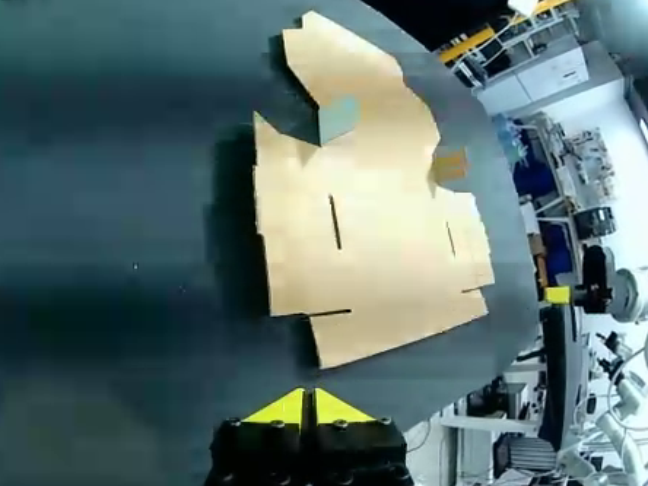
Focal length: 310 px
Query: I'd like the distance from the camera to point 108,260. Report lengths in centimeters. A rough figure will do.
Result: Approximately 13 centimeters.
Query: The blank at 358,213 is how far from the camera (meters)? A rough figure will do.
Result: Approximately 0.26 meters.
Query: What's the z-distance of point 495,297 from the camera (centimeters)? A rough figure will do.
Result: Approximately 43 centimeters.
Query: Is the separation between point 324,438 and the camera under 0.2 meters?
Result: Yes.
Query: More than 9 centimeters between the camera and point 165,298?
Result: Yes.
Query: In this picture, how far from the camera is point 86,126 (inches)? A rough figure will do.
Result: Approximately 5 inches.
